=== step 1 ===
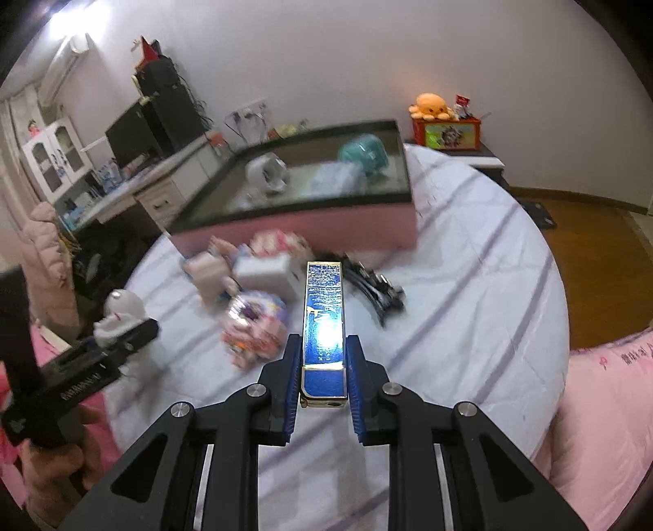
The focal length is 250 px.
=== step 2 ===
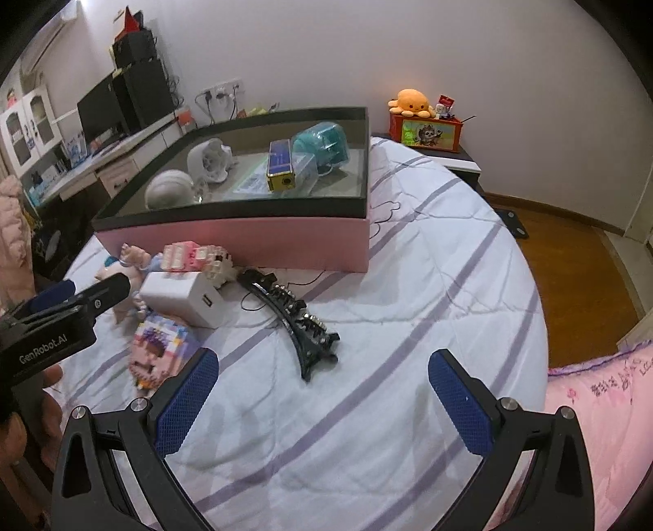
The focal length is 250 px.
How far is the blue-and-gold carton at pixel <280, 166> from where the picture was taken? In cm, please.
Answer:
17.9
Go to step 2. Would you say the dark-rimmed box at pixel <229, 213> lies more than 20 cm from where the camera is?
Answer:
Nope.
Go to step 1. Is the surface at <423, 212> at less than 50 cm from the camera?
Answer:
Yep.
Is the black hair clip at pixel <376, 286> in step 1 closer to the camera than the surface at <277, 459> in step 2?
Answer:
Nope.
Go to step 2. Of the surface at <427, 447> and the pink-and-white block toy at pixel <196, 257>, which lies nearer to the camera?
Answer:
surface at <427, 447>
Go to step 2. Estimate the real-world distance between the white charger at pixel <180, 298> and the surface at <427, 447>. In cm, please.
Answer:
15.7
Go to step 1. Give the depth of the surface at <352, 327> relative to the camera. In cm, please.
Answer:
17.6
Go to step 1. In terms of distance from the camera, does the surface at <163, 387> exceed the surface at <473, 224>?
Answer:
Nope.
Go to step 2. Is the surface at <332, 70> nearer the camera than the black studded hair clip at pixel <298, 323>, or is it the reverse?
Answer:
black studded hair clip at pixel <298, 323>
